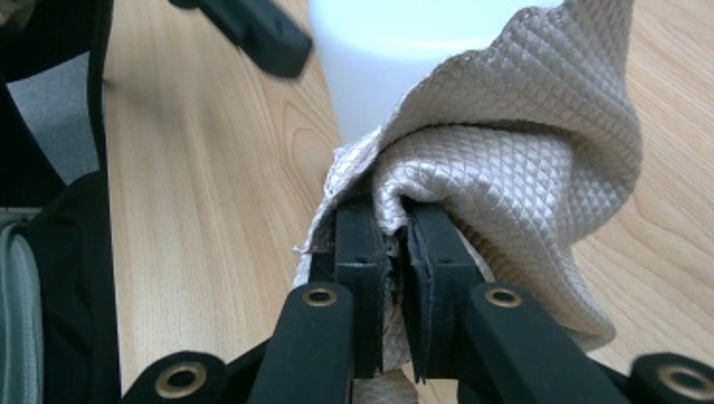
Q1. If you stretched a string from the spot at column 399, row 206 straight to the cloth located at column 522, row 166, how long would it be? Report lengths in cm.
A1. 2.8

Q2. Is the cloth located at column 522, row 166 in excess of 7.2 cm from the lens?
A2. Yes

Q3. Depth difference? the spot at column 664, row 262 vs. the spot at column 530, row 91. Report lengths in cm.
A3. 9.3

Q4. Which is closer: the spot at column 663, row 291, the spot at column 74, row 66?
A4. spot at column 663, row 291

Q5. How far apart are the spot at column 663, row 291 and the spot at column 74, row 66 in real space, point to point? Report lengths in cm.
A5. 195.8

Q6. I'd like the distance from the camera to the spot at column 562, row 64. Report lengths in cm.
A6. 8.3

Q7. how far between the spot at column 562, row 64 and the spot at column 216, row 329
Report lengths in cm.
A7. 18.0

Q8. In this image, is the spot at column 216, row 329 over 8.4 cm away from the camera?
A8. Yes

